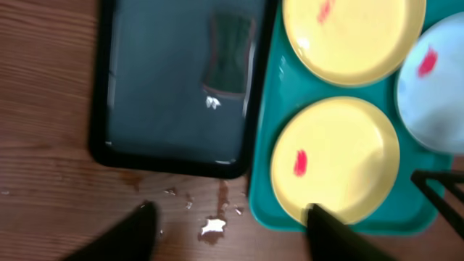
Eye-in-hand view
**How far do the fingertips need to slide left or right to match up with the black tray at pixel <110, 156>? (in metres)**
left: 0.149 m

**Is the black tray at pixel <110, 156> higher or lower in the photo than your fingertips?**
higher

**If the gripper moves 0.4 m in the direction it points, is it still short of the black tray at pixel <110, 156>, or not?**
no

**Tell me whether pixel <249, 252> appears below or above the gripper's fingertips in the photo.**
below

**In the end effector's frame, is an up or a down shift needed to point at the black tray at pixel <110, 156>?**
down

